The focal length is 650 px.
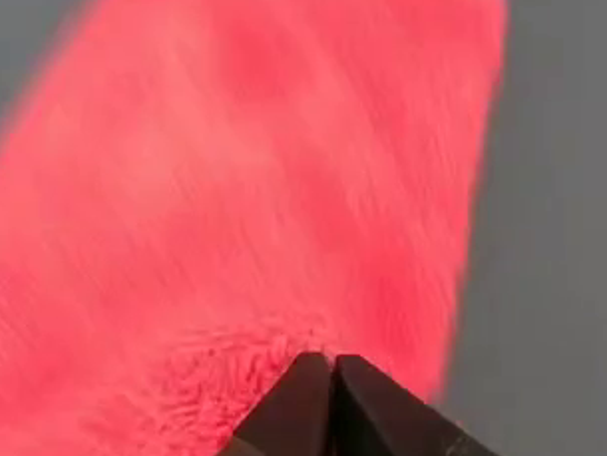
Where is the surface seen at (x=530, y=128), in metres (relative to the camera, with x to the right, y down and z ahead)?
(0.082, -0.036, 0.241)

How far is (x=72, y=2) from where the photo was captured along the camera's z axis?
260mm

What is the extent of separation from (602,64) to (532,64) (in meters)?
0.028

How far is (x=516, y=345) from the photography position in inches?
7.42

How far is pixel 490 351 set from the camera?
18.7 centimetres

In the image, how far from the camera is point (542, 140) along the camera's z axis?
0.783 feet

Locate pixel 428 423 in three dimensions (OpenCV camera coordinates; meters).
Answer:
(0.015, 0.024, 0.078)

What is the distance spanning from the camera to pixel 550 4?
281 millimetres

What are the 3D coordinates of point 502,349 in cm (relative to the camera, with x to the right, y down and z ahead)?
(5.7, 3.5, 18.8)

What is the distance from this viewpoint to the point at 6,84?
23.1 centimetres

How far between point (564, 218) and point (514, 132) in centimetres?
3.9

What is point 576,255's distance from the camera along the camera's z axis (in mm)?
209

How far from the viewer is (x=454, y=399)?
177mm

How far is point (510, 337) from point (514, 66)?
0.119m

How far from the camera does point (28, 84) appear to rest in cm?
23.2
